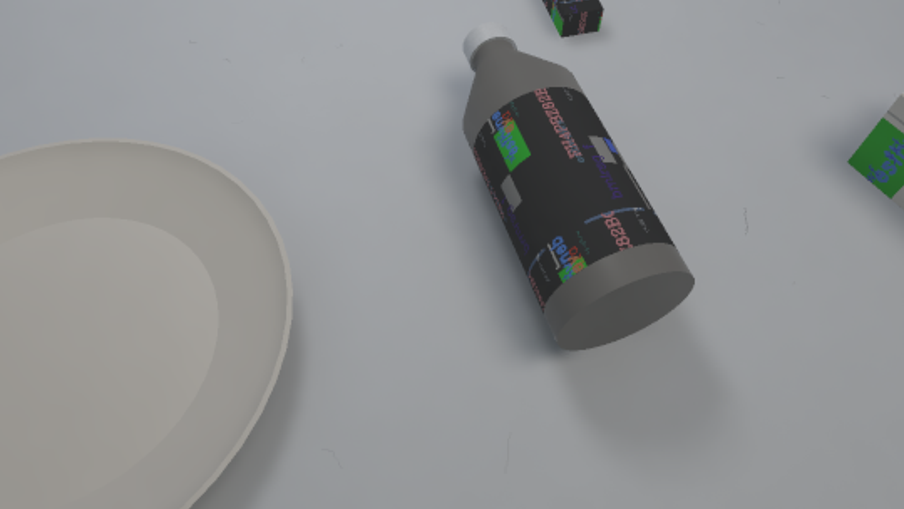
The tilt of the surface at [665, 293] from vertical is 0°.
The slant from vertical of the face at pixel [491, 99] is 49°.
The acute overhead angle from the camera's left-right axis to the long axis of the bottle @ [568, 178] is 72°.
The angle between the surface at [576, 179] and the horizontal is 9°.
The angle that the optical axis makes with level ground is 60°.
